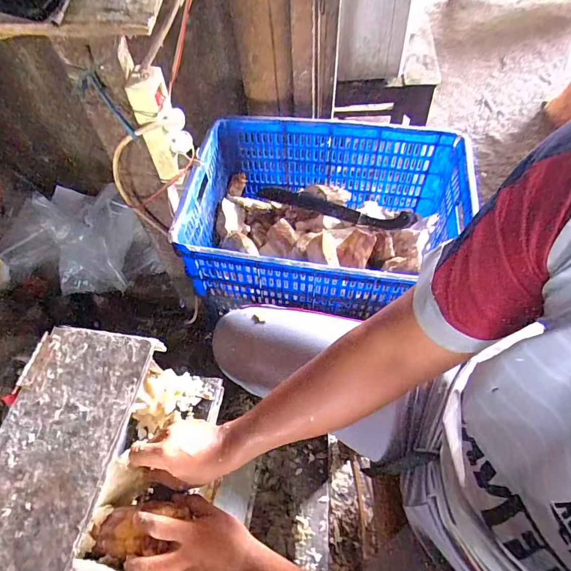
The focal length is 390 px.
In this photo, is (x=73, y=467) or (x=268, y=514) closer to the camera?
(x=73, y=467)

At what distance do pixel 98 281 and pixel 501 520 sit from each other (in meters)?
1.278

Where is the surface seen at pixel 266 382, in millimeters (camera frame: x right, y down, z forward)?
(-33, 162, 641)

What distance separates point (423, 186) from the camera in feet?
3.406

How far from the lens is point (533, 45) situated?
188.1cm

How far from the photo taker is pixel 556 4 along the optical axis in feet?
6.643

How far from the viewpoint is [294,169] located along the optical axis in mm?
1103

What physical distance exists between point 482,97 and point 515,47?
0.351 metres

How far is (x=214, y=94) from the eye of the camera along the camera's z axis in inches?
45.73

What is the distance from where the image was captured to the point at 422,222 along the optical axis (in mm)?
1022

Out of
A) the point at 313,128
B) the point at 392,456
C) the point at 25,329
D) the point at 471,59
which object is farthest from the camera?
the point at 471,59

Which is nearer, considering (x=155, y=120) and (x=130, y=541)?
(x=130, y=541)

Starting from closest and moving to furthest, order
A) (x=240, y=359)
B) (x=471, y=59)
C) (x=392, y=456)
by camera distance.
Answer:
(x=392, y=456), (x=240, y=359), (x=471, y=59)

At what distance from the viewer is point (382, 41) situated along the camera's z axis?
1224 mm

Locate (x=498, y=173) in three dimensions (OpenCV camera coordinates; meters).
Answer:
(0.843, -0.442, 1.602)

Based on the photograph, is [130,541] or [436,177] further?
[436,177]

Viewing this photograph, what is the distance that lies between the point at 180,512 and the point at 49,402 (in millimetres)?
214

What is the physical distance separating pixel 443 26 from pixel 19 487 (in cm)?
239.9

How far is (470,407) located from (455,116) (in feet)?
5.789

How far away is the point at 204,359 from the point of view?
1.261 metres

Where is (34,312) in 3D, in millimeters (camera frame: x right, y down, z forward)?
(-871, 95, 1328)

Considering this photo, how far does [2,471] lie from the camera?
1.437ft

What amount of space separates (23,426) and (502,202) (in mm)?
561
